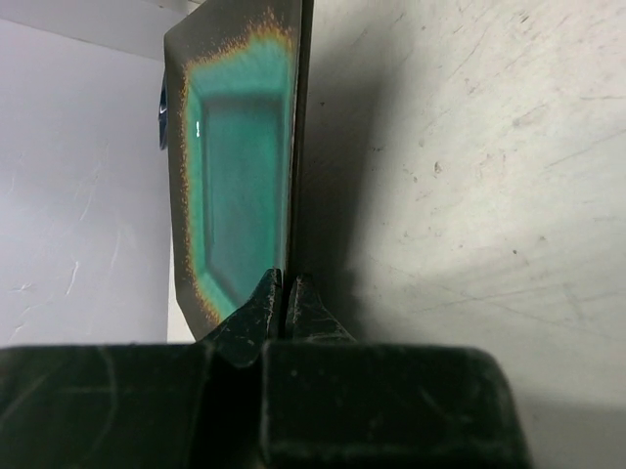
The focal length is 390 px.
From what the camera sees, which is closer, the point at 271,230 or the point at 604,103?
the point at 604,103

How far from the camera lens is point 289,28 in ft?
0.430

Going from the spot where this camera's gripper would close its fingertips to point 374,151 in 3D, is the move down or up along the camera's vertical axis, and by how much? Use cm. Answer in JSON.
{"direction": "up", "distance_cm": 5.0}

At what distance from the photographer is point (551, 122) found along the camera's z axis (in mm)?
87

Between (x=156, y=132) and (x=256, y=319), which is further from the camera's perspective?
(x=156, y=132)

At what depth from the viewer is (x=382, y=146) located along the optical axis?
0.143 meters

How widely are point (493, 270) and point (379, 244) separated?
0.048 m

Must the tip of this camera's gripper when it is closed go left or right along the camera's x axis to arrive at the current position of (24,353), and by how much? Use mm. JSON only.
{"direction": "left", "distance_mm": 20}

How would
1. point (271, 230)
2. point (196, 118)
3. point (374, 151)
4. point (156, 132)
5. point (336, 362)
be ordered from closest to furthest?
point (336, 362) < point (374, 151) < point (271, 230) < point (196, 118) < point (156, 132)

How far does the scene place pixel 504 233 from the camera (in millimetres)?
96

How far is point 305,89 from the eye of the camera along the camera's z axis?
0.417 feet

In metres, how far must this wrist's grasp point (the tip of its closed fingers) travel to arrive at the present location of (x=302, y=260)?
0.046

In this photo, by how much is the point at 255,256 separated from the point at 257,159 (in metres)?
0.047

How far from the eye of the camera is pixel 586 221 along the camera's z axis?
79 millimetres

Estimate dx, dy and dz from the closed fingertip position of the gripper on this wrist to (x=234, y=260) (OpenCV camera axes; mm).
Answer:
(-34, -5, 62)

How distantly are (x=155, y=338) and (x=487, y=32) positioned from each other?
0.660 m

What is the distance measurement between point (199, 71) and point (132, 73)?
0.667 meters

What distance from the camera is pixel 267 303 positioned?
0.350ft

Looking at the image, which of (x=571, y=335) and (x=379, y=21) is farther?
(x=379, y=21)

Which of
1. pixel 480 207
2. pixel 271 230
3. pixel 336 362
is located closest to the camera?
pixel 336 362

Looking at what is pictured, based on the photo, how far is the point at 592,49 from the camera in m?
0.081

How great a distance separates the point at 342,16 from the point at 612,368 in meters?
0.172

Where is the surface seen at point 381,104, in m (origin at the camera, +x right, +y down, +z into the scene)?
(0.029, -0.051, 0.146)

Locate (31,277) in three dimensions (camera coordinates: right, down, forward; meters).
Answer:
(-0.424, 0.062, 0.588)

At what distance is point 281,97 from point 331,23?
69 mm

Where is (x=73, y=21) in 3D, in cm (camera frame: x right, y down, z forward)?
(-42.7, -39.9, 69.9)

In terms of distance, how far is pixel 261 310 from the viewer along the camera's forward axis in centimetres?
10.1
